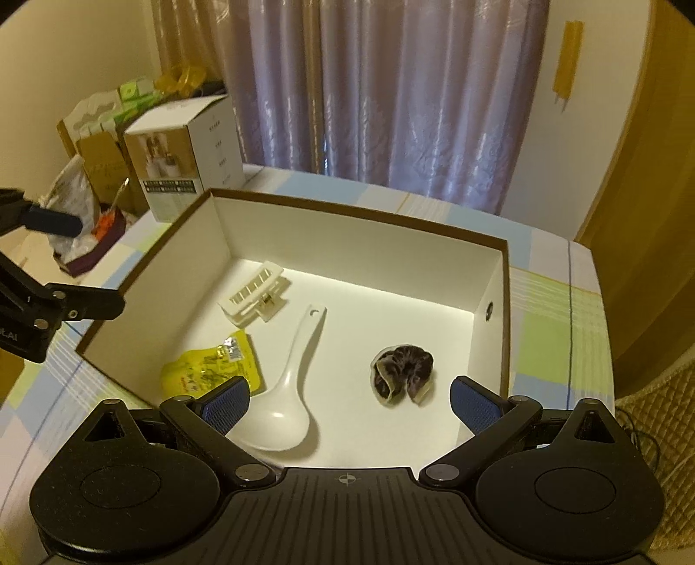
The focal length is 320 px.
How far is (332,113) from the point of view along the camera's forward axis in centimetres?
126.3

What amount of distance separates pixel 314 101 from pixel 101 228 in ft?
3.258

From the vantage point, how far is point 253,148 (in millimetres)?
1513

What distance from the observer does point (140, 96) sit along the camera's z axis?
3.021 feet

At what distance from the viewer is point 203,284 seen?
0.389 metres

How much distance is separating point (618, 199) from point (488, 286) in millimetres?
333

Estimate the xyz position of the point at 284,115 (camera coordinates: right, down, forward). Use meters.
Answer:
(-0.287, -0.846, 1.294)

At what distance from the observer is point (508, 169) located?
46.38 inches

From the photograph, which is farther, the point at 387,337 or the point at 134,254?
the point at 134,254

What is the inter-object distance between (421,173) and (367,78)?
502 mm

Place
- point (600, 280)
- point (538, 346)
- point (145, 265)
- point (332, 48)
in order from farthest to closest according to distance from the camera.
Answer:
point (332, 48), point (600, 280), point (538, 346), point (145, 265)

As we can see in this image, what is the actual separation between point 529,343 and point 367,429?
0.722 feet

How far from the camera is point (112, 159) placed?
83.8 cm

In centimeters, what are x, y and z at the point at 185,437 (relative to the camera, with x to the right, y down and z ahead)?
(-4.0, 3.4, 6.8)

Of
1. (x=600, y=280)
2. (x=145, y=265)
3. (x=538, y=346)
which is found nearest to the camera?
(x=145, y=265)

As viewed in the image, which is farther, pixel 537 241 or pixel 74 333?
pixel 537 241

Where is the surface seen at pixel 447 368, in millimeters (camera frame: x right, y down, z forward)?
(107, 72, 331)

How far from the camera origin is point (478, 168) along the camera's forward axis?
124.2 cm

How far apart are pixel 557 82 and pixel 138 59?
197.7 cm

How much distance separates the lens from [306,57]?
1.053m

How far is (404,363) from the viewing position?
0.980ft

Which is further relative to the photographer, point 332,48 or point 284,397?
point 332,48

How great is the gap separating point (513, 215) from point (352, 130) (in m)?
0.788
